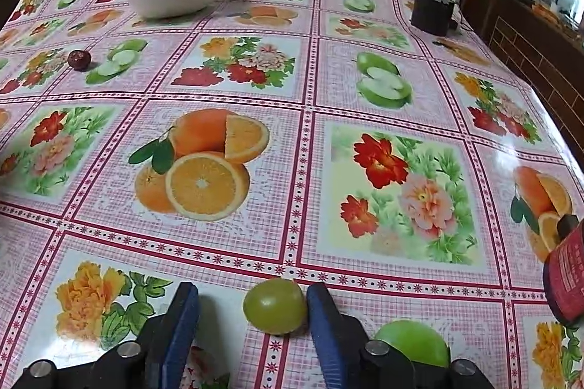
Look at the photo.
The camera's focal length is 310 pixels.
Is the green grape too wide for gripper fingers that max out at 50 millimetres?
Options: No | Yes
No
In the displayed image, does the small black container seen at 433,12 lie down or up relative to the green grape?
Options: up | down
up
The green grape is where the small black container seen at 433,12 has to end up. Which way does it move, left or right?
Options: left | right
left
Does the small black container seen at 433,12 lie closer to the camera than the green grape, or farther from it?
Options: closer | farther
farther
